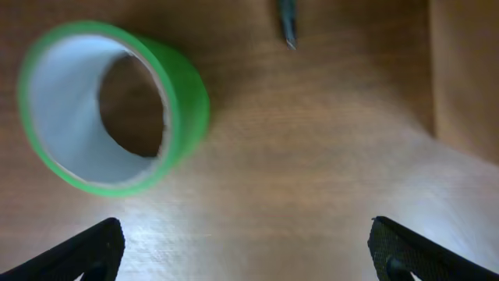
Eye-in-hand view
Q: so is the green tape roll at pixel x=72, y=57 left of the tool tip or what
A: Yes.
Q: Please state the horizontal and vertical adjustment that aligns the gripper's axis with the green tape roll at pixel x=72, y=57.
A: Left 9.7 cm, up 5.3 cm.
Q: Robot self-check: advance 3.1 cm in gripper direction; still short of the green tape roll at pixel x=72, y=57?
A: Yes.
